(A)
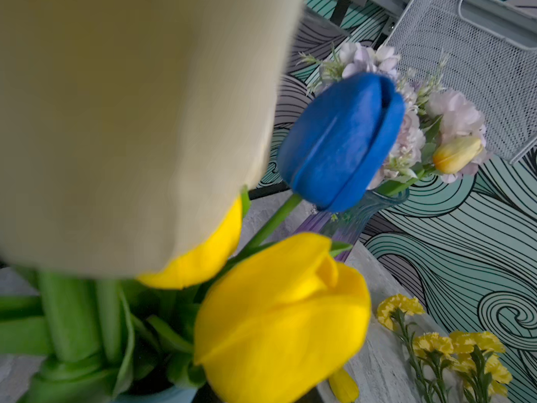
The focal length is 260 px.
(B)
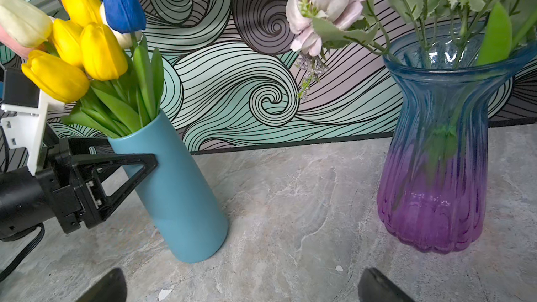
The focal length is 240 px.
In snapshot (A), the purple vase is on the right.
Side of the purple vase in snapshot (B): right.
